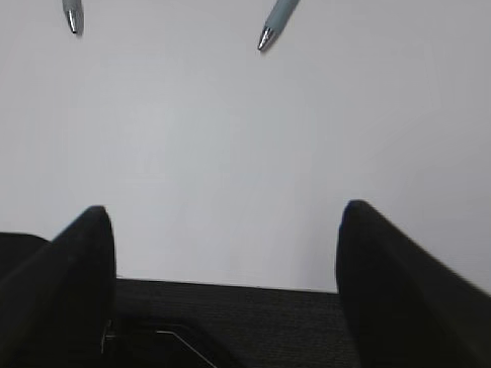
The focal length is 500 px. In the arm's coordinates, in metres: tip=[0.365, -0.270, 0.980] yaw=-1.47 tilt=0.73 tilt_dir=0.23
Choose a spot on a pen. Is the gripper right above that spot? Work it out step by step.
Pen: at (275, 20)
Spot straight below the gripper: (257, 271)
Offset right in the image ≈ 0.018 m
Offset up in the image ≈ 0.167 m
Image right, in the arm's axes = (cos(yaw), sin(yaw)) = (cos(-1.47), sin(-1.47)) = (0.101, -0.995)
Image up, in the arm's axes = (-sin(yaw), cos(yaw)) = (0.995, 0.101)
Move = offset right · image right + offset up · image up = 0.018 · (0.101, -0.995) + 0.167 · (0.995, 0.101) = (0.168, -0.001) m
Target = tip + move = (0.365, -0.270) + (0.168, -0.001) = (0.533, -0.271) m
Distance to move = √(0.168² + (-0.001)²) = 0.168 m
Lined up (within 0.02 m)? 0.168 ≥ 0.02, so no
